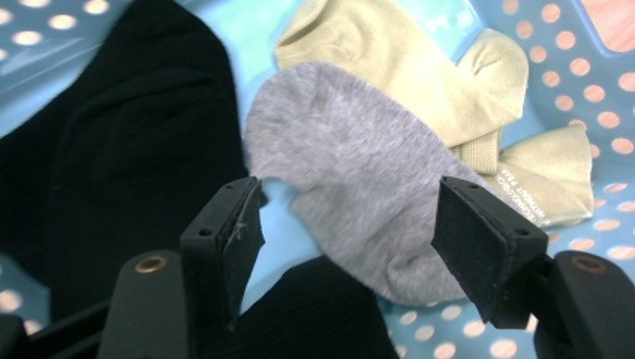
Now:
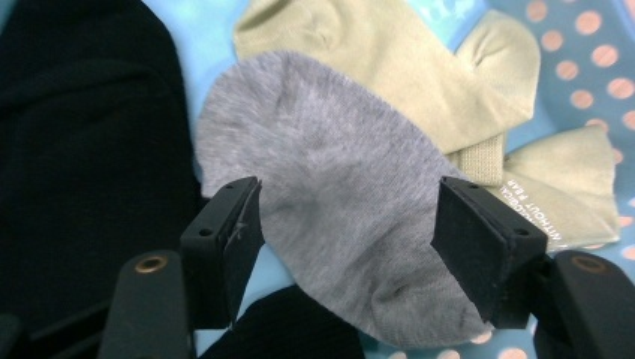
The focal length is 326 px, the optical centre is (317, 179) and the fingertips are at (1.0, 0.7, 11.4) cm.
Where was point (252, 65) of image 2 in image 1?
[291, 73]
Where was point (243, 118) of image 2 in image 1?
[284, 116]
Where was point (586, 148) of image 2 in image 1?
[568, 144]
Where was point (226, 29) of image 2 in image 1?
[269, 44]
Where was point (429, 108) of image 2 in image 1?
[435, 109]
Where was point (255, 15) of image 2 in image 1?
[293, 33]
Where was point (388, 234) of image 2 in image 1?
[401, 213]
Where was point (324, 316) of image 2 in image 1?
[347, 280]
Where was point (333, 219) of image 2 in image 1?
[356, 198]
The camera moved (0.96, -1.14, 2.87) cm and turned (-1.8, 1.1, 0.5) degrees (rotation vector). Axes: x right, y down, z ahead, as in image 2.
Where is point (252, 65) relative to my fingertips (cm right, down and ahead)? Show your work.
Match in image 1: (291, 73)
Lens distortion: small
Without the rotation = (291, 73) rotated by (1.8, -1.1, -0.5) degrees = (283, 62)
Parallax in x = 283 − 252 = 31 px
Pixels from centre = 283 − 317 = -34 px
Depth = (focal length × move right − pixels from centre × move ahead) / parallax = (326 × 0.96 − (-34) × 2.87) / 31 = (312.96 − (-97.58)) / 31 = 410.54 / 31 = 13.2 cm
Right of the camera = (x − centre x) × depth / focal length = (252 − 317) × 13.2 / 326 = -2.6 cm
Down from the camera = (y − centre y) × depth / focal length = (65 − 179) × 13.2 / 326 = -4.6 cm
Offset = (right, down, depth) − fingertips = (-2.6, -4.6, 13.2) − (1.0, 0.7, 11.4) = (-3.6, -5.3, 1.8) cm
Between the fingers? no
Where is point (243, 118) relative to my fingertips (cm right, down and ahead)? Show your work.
Match in image 1: (284, 116)
Lens distortion: small
Without the rotation = (284, 116) rotated by (1.8, -1.1, -0.5) degrees = (277, 105)
Parallax in x = 277 − 243 = 34 px
Pixels from centre = 277 − 317 = -40 px
Depth = (focal length × move right − pixels from centre × move ahead) / parallax = (326 × 0.96 − (-40) × 2.87) / 34 = (312.96 − (-114.8)) / 34 = 427.76 / 34 = 12.6 cm
Right of the camera = (x − centre x) × depth / focal length = (243 − 317) × 12.6 / 326 = -2.9 cm
Down from the camera = (y − centre y) × depth / focal length = (118 − 179) × 12.6 / 326 = -2.4 cm
Offset = (right, down, depth) − fingertips = (-2.9, -2.4, 12.6) − (1.0, 0.7, 11.4) = (-3.9, -3.1, 1.2) cm
Between the fingers? no
